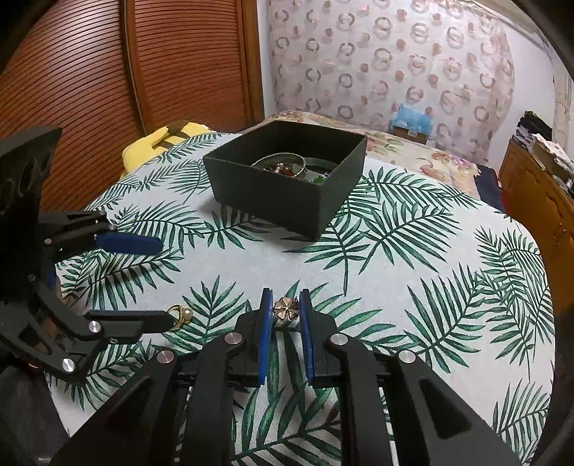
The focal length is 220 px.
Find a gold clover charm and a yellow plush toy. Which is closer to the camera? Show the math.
Gold clover charm: pixel (286, 309), depth ~ 11.9 cm
Yellow plush toy: pixel (150, 146), depth ~ 55.4 cm
Compare the depths: 11.9 < 55.4
Closer to the camera: gold clover charm
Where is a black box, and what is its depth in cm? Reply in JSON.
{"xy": [301, 206], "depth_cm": 16.8}
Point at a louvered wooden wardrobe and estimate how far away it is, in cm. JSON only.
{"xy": [130, 84], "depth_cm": 54.3}
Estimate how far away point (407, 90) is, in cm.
134.8
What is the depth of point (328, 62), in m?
1.48
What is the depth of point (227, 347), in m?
0.07
